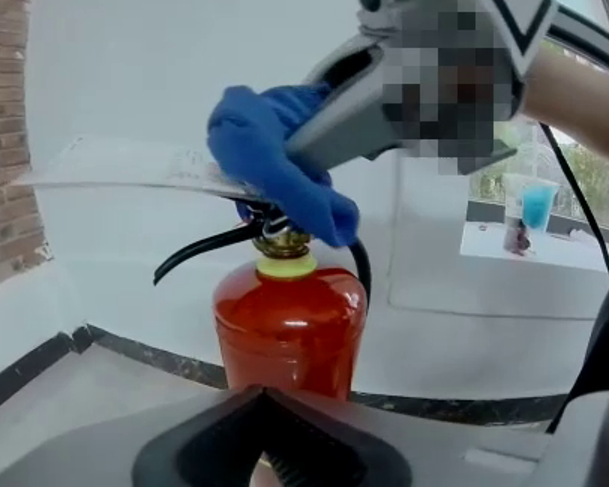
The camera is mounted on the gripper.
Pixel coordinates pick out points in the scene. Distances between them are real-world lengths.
How long would a straight line from the spot at x=125, y=201 to the spot at x=171, y=84 be?
Answer:
Measured in 3D, the distance from the spot at x=125, y=201 to the spot at x=171, y=84 is 10.5 in.
Estimate depth: the spot at x=171, y=84.
Answer:
The spot at x=171, y=84 is at a depth of 13.0 in.
The spot at x=276, y=167 — depth?
Answer:
From where the picture was taken, the spot at x=276, y=167 is about 4.4 in away.
Find how much deeper the spot at x=162, y=83 is than the spot at x=336, y=138 in this image.
Answer:
In this image, the spot at x=162, y=83 is behind the spot at x=336, y=138 by roughly 8.2 in.
Say how far the spot at x=336, y=138 is from the spot at x=162, y=83.
Answer:
The direct distance between the spot at x=336, y=138 and the spot at x=162, y=83 works out to 16.5 in.
Need depth of the spot at x=195, y=105 from the camera.
Answer:
The spot at x=195, y=105 appears at a camera distance of 13.3 in.
Need depth of the spot at x=125, y=201 from the camera.
Answer:
The z-distance from the camera to the spot at x=125, y=201 is 16.1 in.
